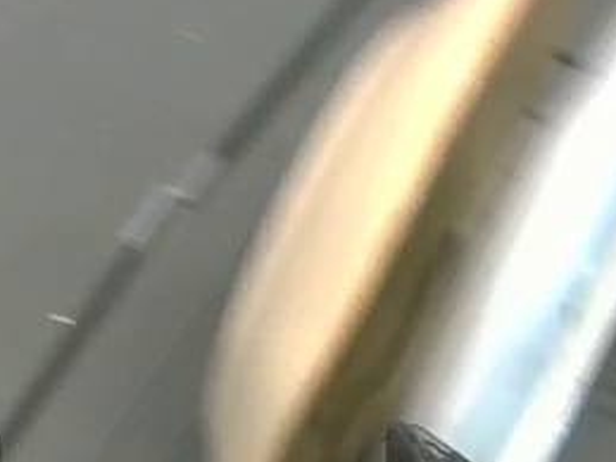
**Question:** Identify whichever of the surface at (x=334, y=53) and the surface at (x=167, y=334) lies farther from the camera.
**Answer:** The surface at (x=334, y=53)

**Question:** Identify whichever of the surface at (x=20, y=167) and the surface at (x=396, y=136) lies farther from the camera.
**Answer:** The surface at (x=20, y=167)

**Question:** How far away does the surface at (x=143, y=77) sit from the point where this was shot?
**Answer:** 46.3 cm

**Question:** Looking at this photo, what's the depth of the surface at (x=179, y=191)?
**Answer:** 42.2 cm

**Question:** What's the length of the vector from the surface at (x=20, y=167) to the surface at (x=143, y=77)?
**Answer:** 7.6 cm

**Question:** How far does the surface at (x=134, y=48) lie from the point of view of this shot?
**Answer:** 47.4 cm

